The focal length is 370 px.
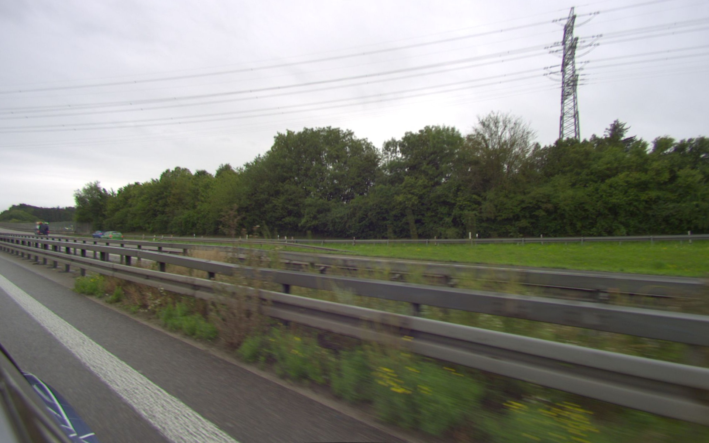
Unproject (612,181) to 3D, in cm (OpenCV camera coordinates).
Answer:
(2473, -352, 3454)

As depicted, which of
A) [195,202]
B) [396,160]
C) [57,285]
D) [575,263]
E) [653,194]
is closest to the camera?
[57,285]

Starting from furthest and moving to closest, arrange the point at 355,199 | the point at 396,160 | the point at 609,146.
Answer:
the point at 355,199
the point at 396,160
the point at 609,146

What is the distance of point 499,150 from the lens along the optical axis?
3881 cm

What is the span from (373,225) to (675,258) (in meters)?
31.7

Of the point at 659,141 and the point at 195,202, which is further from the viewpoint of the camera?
the point at 195,202

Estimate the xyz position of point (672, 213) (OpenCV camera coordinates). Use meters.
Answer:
(28.04, -0.56, 31.93)

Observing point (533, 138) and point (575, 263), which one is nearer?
point (575, 263)

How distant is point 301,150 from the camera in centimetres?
6009

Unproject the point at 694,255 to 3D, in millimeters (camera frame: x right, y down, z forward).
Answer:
(19634, 1936, 20959)

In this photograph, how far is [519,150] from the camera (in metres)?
41.0

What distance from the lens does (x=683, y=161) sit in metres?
33.8

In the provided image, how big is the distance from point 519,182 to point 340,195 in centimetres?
2493

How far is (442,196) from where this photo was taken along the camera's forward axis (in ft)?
141

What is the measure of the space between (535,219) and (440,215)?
1008cm

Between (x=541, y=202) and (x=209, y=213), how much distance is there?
57.1m

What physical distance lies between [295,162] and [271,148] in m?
9.19

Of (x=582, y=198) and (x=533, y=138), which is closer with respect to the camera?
(x=582, y=198)

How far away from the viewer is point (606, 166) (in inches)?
1417

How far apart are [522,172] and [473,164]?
5.90 m

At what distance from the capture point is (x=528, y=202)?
37.6m

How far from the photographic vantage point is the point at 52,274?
487 inches

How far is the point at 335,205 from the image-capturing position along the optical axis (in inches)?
2164
